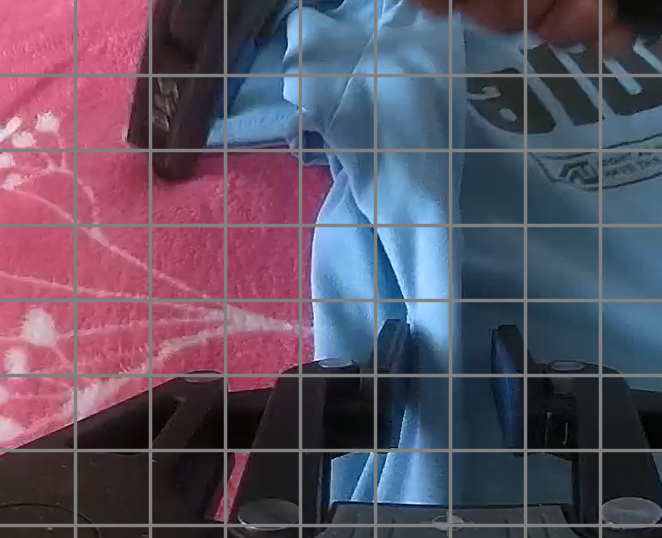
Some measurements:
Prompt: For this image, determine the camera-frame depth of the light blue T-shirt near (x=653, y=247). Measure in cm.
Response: 18.1

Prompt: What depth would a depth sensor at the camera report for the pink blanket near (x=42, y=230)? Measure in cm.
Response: 21.8

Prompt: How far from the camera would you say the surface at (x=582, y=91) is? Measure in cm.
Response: 22.9

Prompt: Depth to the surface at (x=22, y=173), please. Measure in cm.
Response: 23.8

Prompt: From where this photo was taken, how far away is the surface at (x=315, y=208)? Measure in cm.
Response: 20.8

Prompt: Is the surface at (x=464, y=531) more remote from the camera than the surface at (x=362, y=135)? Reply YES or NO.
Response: NO

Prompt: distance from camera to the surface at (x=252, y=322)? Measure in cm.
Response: 18.5

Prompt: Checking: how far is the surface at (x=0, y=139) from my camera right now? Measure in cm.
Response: 25.5

